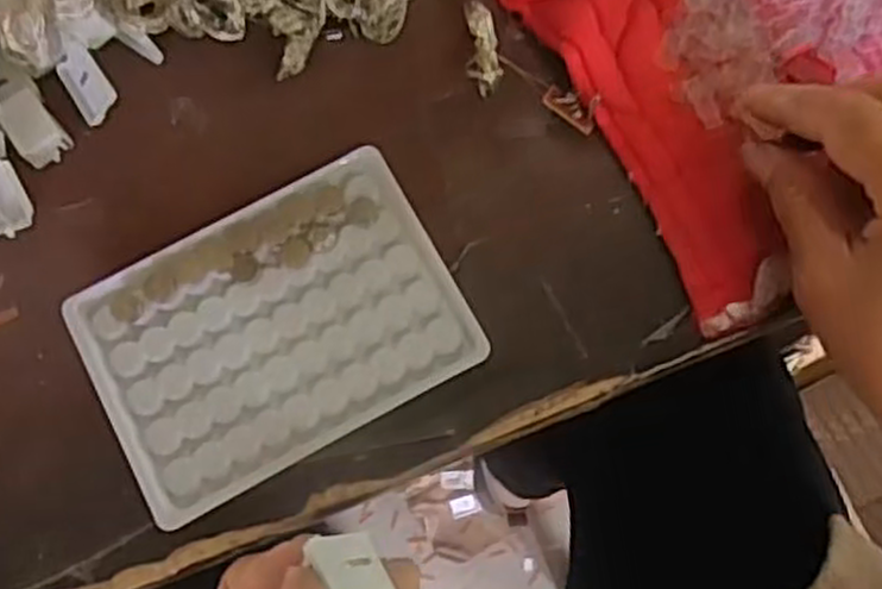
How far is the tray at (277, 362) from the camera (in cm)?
33.8
